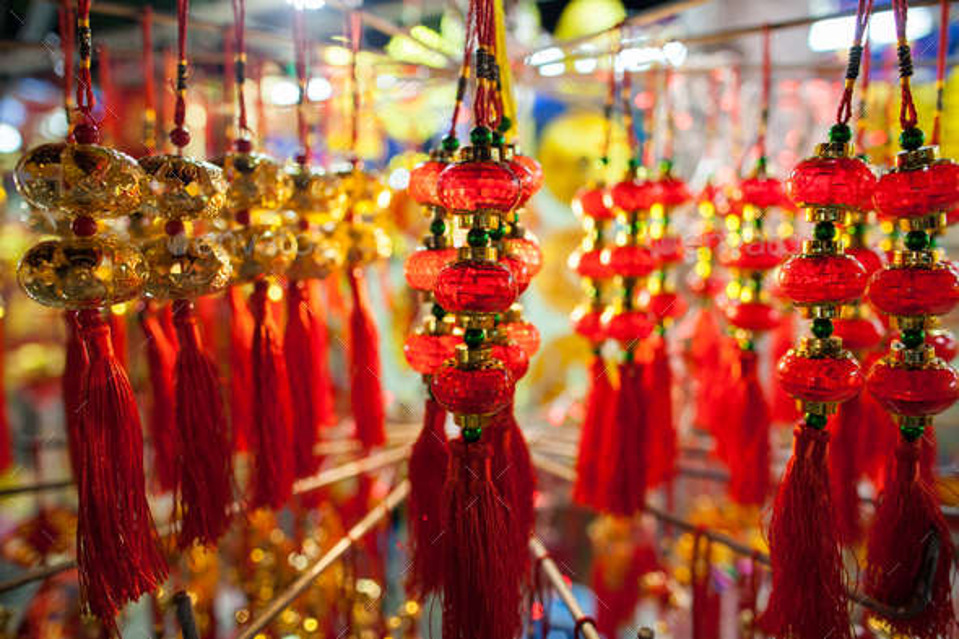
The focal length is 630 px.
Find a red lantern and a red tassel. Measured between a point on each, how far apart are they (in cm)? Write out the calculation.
Red lantern: at (823, 278), depth ≈ 22.5 cm
Red tassel: at (112, 486), depth ≈ 20.8 cm
Difference in the image plane ≈ 25.4 cm
Depth difference = 22.5 - 20.8 = 1.7 cm
Straight-line distance = sqrt(difference in the image plane^2 + depth difference^2) = sqrt(25.4^2 + 1.7^2) = 25.5 cm
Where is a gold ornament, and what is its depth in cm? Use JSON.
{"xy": [82, 181], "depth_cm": 19.0}
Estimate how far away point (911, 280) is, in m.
0.22
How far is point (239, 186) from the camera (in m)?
0.25
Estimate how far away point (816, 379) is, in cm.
22.9
